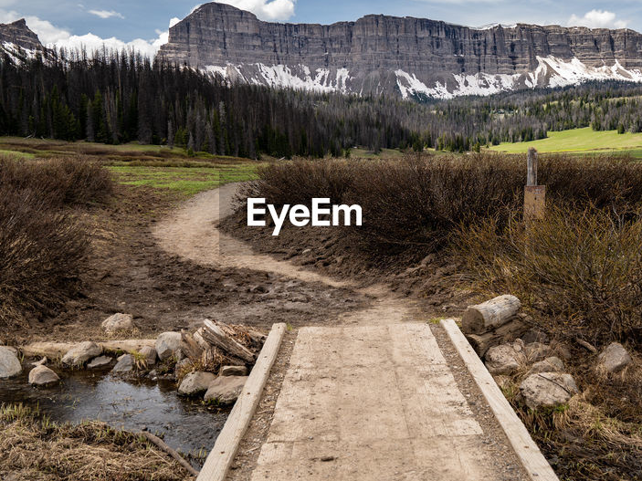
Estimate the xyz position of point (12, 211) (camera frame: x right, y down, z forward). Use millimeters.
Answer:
(-5283, -533, 10891)

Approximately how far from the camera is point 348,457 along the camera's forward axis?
14.7ft

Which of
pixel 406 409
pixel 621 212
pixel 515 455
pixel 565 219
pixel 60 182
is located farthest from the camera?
pixel 60 182

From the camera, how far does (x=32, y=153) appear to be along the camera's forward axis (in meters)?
52.1

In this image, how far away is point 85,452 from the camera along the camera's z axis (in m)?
5.46

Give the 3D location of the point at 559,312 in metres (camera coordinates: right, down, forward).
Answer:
(3.14, 0.95, 7.37)

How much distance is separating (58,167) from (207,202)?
5741 millimetres

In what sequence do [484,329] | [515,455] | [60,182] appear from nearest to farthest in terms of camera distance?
1. [515,455]
2. [484,329]
3. [60,182]

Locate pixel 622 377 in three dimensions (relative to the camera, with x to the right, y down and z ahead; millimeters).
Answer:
(3215, 1464, 5929)

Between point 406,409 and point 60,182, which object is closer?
point 406,409

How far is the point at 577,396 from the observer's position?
225 inches

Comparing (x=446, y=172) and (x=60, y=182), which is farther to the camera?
(x=60, y=182)

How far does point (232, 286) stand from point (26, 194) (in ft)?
14.2

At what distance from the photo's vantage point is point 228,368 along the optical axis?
284 inches

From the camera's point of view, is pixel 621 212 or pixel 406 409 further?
pixel 621 212

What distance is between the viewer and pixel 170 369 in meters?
7.87

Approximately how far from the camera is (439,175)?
41.2 feet

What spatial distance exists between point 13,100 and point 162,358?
87237mm

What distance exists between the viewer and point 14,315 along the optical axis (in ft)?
30.4

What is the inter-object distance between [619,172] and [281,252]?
29.1ft

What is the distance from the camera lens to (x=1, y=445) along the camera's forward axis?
5.61m

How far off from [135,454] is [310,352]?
7.28 feet

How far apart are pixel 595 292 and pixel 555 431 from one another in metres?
2.23
